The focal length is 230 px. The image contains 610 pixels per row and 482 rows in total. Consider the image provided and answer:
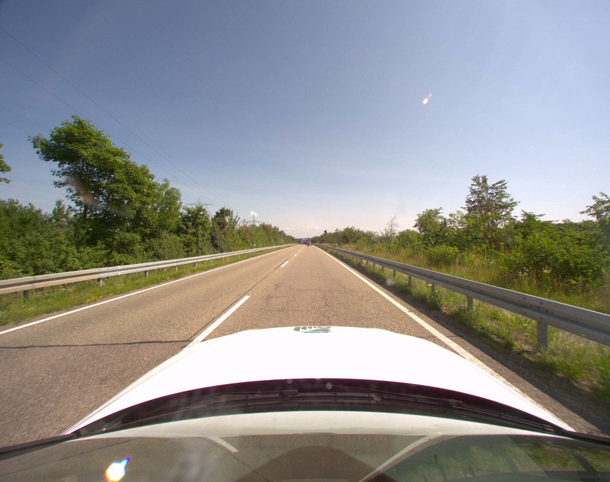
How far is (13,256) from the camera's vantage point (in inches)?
349

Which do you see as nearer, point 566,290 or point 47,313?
point 47,313

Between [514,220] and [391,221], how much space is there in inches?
954

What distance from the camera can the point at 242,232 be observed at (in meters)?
39.4

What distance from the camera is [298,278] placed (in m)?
9.50

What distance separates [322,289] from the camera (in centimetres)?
716

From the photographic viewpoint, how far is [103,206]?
39.2 feet

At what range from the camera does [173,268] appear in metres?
11.2

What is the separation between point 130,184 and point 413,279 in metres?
14.5

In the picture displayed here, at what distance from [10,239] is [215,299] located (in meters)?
12.3

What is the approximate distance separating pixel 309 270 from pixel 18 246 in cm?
1193

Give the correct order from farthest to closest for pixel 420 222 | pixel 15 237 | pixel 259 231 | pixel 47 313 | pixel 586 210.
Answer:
pixel 259 231 → pixel 420 222 → pixel 15 237 → pixel 586 210 → pixel 47 313

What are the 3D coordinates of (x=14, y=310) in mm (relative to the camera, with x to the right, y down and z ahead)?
(-6473, 1537, 5014)

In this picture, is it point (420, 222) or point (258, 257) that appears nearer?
point (420, 222)

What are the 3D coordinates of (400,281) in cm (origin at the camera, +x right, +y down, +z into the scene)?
(287, 130, 718)

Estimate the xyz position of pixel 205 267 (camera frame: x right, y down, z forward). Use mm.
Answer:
(-6128, 1582, 13411)

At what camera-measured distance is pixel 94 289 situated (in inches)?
272

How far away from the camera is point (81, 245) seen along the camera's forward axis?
11.2 metres

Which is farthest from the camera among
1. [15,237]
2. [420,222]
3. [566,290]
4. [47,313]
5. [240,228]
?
[240,228]

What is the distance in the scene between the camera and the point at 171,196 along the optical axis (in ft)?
54.3

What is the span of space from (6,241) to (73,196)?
483 cm

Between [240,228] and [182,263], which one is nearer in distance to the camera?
[182,263]

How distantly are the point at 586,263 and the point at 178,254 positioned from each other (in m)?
20.3
